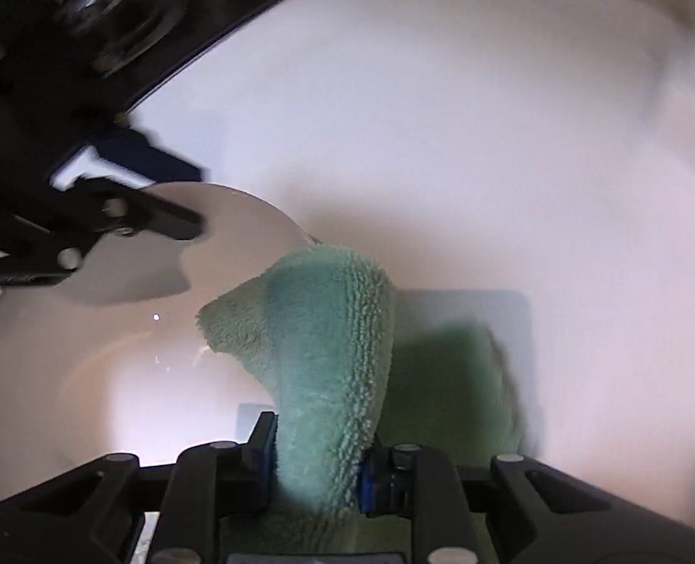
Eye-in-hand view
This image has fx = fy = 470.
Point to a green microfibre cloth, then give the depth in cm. (329, 359), 11.0 cm
